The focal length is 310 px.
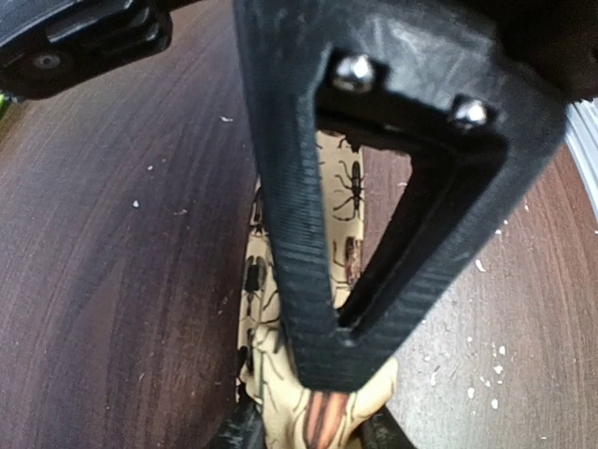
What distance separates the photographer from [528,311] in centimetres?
12.0

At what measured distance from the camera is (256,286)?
0.116 metres

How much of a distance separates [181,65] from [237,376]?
0.656 ft

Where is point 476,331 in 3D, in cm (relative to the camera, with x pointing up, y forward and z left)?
(-4.1, 11.6, -7.1)

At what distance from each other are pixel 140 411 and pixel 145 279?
0.053 m

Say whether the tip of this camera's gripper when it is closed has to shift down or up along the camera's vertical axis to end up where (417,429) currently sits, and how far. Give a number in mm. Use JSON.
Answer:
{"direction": "down", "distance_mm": 20}

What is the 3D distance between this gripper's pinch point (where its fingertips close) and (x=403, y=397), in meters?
0.037

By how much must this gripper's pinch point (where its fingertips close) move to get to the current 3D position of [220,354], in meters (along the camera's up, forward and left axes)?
(0.009, 0.013, 0.032)

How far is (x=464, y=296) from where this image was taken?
123mm

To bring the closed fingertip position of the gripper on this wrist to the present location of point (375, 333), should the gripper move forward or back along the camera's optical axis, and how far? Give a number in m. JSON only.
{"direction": "back", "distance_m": 0.032}

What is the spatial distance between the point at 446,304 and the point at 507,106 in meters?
0.096

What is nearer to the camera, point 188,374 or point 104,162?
point 188,374

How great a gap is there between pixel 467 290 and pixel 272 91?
4.73 inches

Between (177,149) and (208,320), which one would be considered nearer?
(208,320)

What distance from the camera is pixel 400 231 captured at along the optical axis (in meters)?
0.071

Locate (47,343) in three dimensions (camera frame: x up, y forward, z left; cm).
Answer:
(-4.7, 9.8, 11.2)

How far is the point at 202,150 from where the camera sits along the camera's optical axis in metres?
0.150

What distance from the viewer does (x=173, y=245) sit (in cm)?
12.5

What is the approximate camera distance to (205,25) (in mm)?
219

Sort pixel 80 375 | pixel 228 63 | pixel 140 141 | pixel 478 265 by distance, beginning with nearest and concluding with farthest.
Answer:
pixel 80 375, pixel 478 265, pixel 140 141, pixel 228 63

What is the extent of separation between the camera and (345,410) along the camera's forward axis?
65mm

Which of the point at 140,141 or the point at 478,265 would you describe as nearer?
the point at 478,265

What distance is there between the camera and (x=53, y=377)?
9.2 cm

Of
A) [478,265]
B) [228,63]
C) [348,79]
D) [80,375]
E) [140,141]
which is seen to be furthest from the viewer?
[228,63]

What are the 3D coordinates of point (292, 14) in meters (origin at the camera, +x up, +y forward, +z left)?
(0.031, 0.037, 0.002)

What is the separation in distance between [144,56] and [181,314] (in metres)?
0.090

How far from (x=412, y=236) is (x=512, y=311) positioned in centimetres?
9.8
